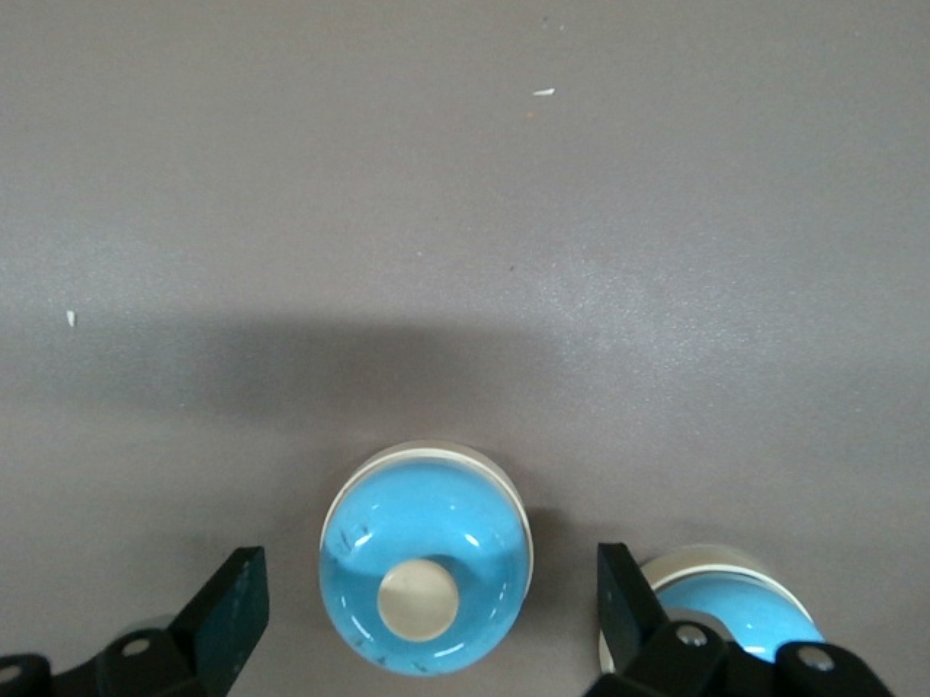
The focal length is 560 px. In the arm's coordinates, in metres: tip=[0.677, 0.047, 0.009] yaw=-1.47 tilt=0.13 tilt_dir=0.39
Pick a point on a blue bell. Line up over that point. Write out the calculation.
Blue bell: at (425, 577)
Where the gripper would land: (431, 555)
Error right in the picture ≈ 0.002 m
Error up in the picture ≈ 0.006 m (measured parallel to the ground, though from here the point appears below the landing spot)
Picture right, in the arm's axes = (cos(yaw), sin(yaw)) = (cos(-1.47), sin(-1.47)) = (0.101, -0.995)
Picture up, in the arm's axes = (-sin(yaw), cos(yaw)) = (0.995, 0.101)
Move = error right * picture right + error up * picture up = 0.002 * (0.101, -0.995) + 0.006 * (0.995, 0.101) = (0.006, -0.001) m
Goal = tip + move = (0.677, 0.047) + (0.006, -0.001) = (0.683, 0.046) m
Distance to move = sqrt(0.006^2 + (-0.001)^2) = 0.006 m
Lined up before moving (within 0.02 m)? 0.006 < 0.02, so yes
